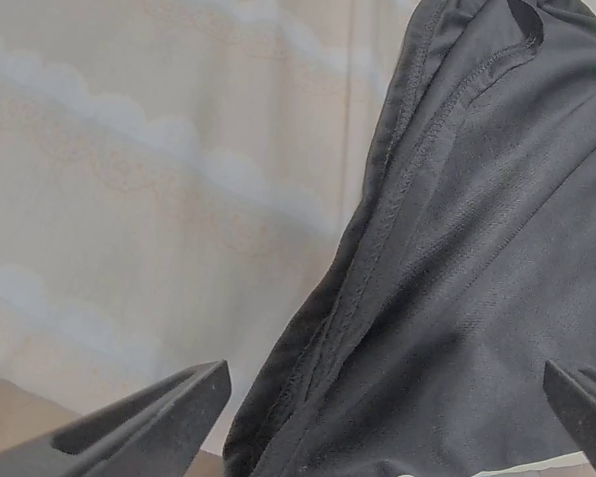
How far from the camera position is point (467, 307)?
0.459 feet

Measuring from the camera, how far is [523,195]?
0.516 ft

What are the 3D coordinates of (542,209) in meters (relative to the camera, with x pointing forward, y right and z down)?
(0.159, 0.134, -0.014)

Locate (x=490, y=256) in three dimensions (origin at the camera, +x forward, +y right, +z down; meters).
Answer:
(0.146, 0.090, 0.010)

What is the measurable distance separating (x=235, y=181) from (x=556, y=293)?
0.562 ft

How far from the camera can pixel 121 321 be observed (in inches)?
4.78

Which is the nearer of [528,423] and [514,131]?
[528,423]

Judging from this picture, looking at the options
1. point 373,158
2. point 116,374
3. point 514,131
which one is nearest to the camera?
point 116,374

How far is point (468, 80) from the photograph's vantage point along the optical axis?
0.161 meters

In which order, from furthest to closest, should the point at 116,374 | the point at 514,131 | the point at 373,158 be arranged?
the point at 514,131 → the point at 373,158 → the point at 116,374

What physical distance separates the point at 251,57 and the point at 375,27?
0.225 ft

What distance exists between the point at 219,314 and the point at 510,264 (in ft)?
0.442

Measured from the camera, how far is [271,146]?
0.139 metres

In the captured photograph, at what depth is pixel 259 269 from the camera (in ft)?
0.432

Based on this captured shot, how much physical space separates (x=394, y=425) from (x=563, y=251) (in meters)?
0.134

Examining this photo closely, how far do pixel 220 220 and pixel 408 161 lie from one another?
0.083 metres

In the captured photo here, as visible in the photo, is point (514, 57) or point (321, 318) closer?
point (321, 318)

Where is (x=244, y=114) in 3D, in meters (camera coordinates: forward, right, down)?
(0.139, -0.023, -0.050)

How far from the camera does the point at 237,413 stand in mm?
120

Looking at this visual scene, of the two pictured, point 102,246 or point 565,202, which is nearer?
point 102,246

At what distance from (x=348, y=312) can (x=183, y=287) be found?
0.062m

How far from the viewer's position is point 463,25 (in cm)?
16.8

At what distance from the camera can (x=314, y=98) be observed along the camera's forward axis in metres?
0.146
